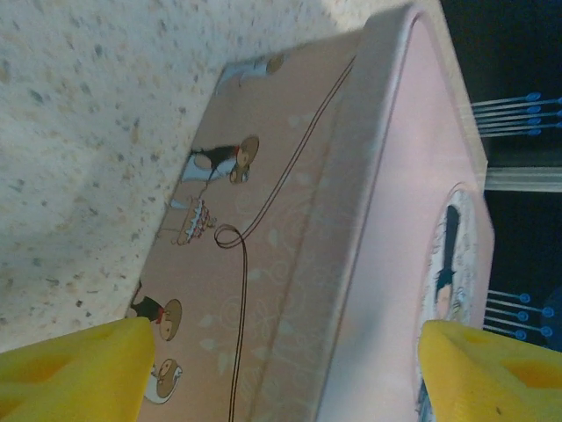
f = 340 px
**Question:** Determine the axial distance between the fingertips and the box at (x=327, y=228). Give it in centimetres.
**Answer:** approximately 1.5 cm

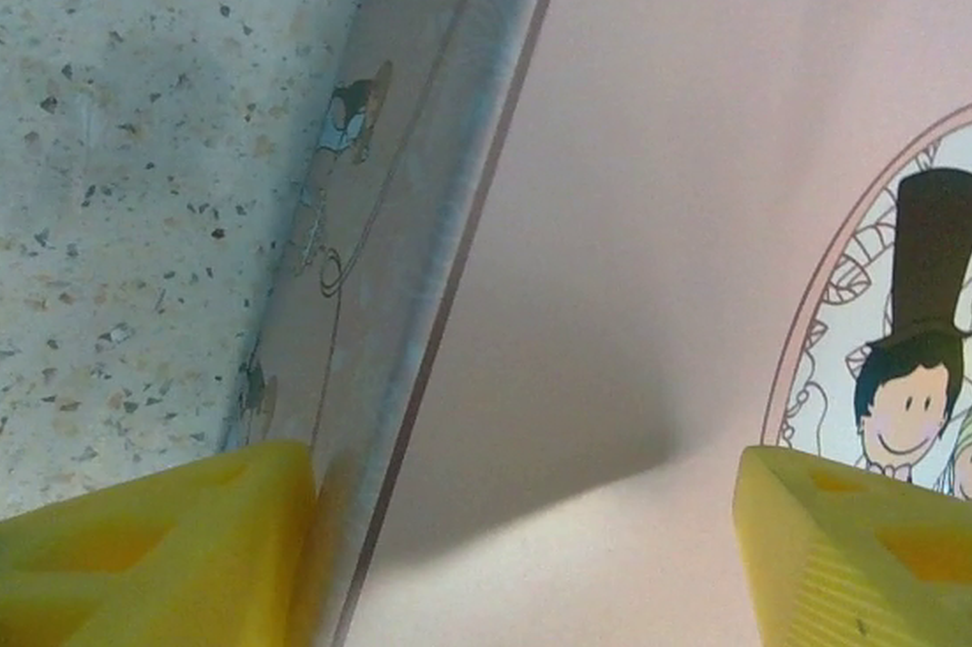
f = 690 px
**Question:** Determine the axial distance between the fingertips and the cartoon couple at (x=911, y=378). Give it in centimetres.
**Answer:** approximately 3.0 cm

